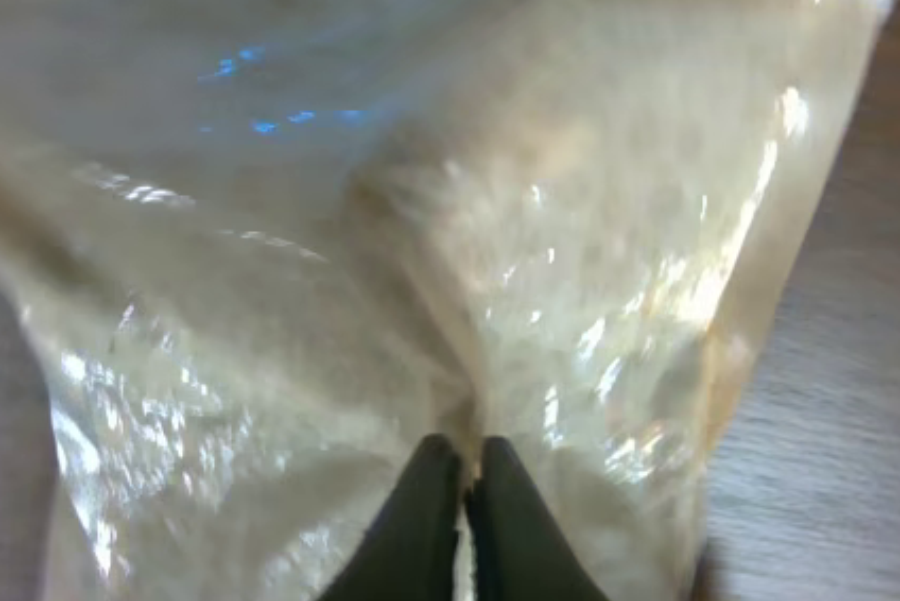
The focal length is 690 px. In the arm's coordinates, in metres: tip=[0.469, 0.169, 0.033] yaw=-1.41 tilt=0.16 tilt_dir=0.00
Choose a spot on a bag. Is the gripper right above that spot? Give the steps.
Bag: pixel (364, 113)
Going straight down, the gripper lands at: (458, 355)
Offset right in the picture: about -0.016 m
Offset up in the picture: about 0.045 m
Picture right, in the arm's axes = (cos(yaw), sin(yaw)) = (cos(-1.41), sin(-1.41)) = (0.160, -0.987)
Picture up, in the arm's axes = (-sin(yaw), cos(yaw)) = (0.987, 0.160)
Move = offset right * picture right + offset up * picture up = -0.016 * (0.160, -0.987) + 0.045 * (0.987, 0.160) = (0.042, 0.023) m
New position = tip + move = (0.469, 0.169) + (0.042, 0.023) = (0.511, 0.192) m
Length of the move = sqrt(0.042^2 + 0.023^2) = 0.048 m
Lined up (within 0.02 m)? 0.048 >= 0.02, so no
